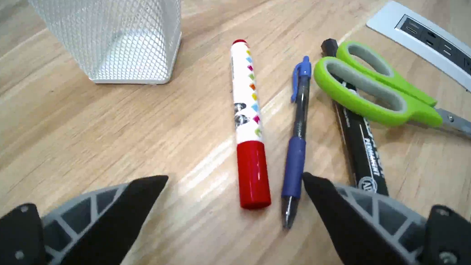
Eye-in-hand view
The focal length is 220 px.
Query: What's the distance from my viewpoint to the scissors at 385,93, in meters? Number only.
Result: 0.145
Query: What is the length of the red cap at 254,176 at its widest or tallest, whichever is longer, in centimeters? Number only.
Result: 3.7
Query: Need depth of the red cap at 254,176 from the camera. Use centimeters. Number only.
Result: 11.8
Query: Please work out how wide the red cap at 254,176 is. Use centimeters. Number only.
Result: 1.6
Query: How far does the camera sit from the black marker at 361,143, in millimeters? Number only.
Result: 131
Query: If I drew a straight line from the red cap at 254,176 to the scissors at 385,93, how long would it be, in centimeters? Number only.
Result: 11.1
